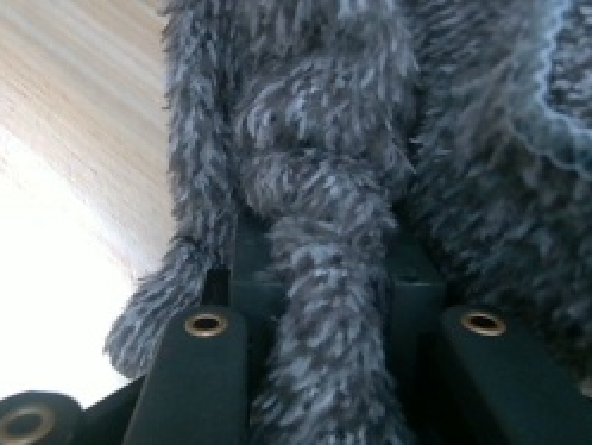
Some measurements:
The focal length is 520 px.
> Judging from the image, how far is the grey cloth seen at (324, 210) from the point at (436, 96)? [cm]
2.9 centimeters
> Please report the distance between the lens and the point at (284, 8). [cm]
8.7 centimeters
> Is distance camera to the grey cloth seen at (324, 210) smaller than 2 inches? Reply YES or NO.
NO
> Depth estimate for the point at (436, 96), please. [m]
0.091 meters
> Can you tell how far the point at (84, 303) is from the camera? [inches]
5.0 inches
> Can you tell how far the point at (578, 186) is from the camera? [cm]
7.7 centimeters
